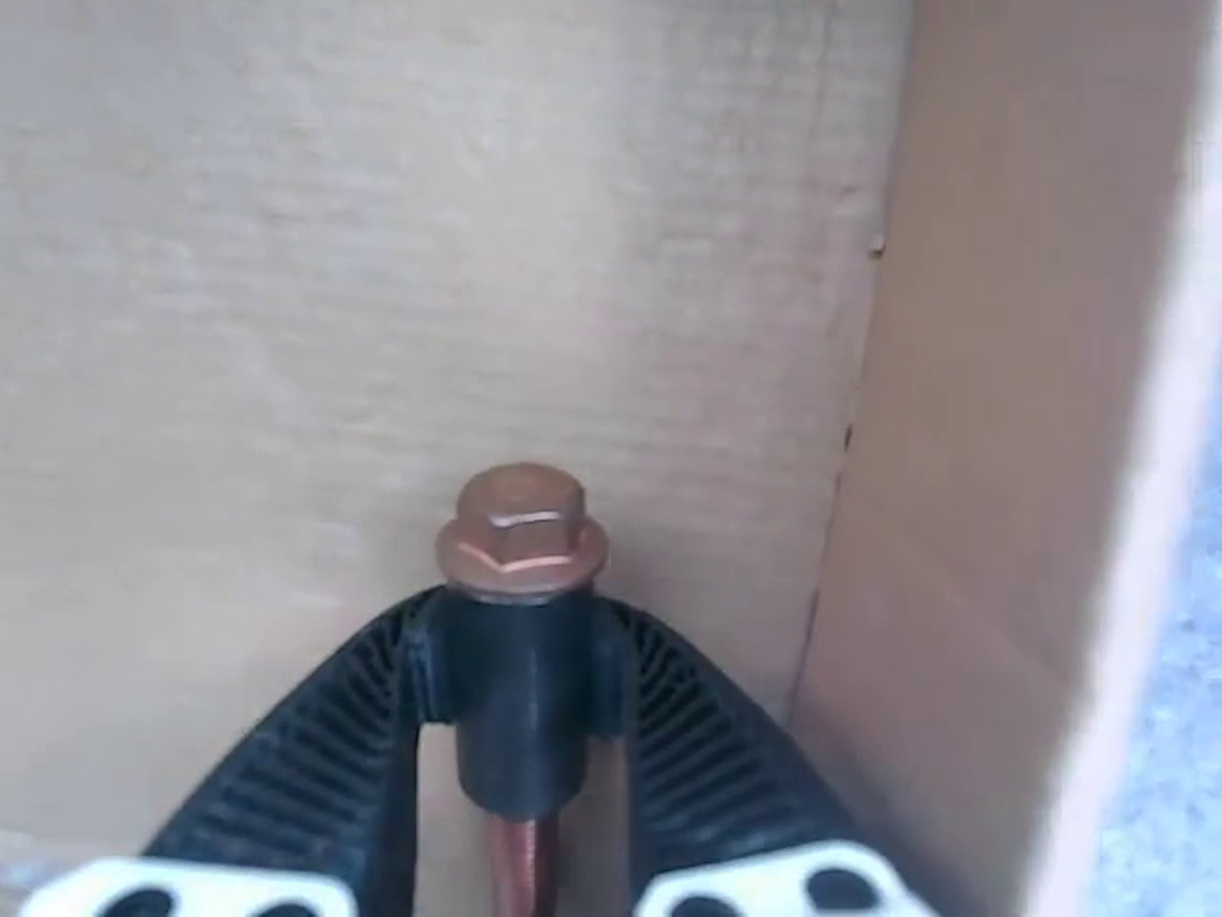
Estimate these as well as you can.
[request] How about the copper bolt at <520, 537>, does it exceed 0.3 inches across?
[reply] yes
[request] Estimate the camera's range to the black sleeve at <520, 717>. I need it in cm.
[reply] ~11.0 centimeters
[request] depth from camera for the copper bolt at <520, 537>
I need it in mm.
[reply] ~104 millimeters
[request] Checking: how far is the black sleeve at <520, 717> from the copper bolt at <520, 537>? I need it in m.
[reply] ~0.024 meters
